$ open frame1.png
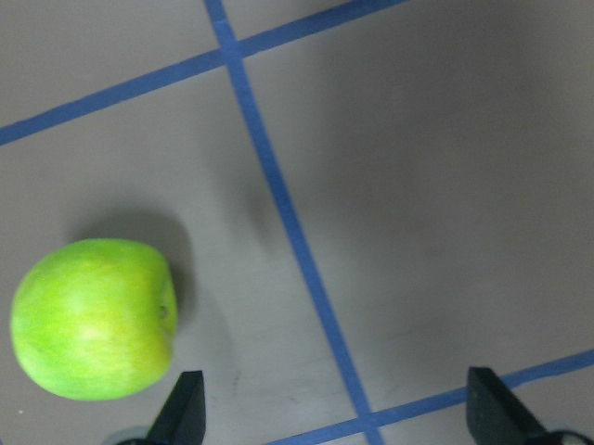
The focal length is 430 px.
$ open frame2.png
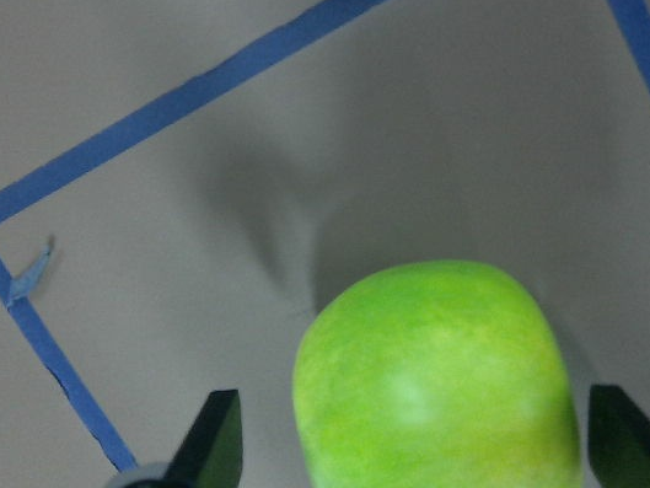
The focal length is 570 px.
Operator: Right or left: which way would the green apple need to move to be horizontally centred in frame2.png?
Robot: left
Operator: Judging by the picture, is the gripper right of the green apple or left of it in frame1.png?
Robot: right
